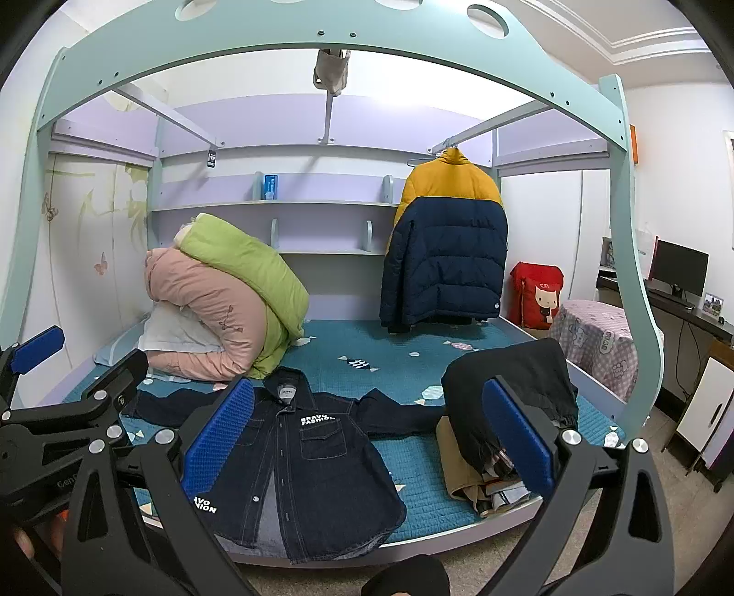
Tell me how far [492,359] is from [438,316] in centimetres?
76.2

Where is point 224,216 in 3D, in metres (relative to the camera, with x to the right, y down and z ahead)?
(-0.717, -0.415, 1.248)

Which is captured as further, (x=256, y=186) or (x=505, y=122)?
(x=256, y=186)

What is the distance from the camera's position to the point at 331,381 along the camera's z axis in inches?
38.35

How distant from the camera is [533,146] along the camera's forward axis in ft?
3.369

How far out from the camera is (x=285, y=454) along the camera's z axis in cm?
59.3

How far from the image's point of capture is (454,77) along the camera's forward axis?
4.065ft

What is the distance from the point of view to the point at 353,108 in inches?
48.45

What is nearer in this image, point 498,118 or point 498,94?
point 498,118

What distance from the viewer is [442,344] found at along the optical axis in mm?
1296

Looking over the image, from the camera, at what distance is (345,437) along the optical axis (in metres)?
0.663

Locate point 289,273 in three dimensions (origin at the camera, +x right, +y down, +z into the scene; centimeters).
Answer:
(-33.1, -11.0, 116.3)

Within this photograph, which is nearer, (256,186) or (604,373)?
(604,373)

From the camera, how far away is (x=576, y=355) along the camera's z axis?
0.921 m

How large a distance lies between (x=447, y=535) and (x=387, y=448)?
0.293m

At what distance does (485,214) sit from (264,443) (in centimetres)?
120.1

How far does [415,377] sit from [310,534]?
71.6cm
